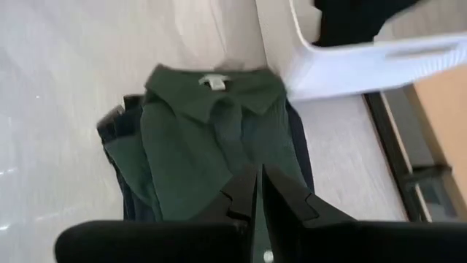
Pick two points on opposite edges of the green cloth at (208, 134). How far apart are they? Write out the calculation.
Real span ≈ 22.1 cm
Opposite edges: (131, 151), (287, 117)
Apparent span = √((287 − 131)² + (151 − 117)²) = 160 px
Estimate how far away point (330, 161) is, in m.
0.415
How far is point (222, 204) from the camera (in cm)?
6.6
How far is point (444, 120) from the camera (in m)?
0.414
